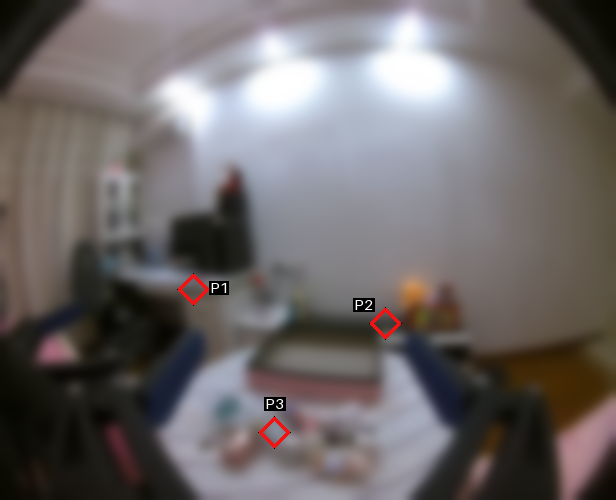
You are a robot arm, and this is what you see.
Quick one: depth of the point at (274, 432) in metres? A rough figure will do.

Roughly 0.3 m

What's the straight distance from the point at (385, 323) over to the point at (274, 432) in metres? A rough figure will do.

Roughly 1.3 m

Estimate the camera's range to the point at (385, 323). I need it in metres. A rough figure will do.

Roughly 1.5 m

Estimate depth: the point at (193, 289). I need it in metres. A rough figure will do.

Roughly 1.3 m

